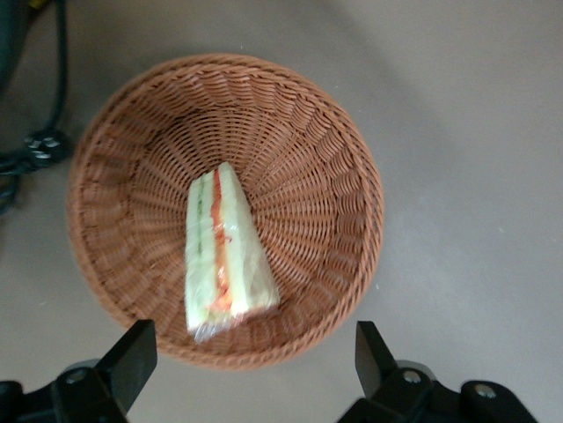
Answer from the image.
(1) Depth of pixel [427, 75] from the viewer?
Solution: around 0.335 m
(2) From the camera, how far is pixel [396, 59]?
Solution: around 0.334 m
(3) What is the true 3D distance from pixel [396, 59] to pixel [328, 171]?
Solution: around 0.128 m
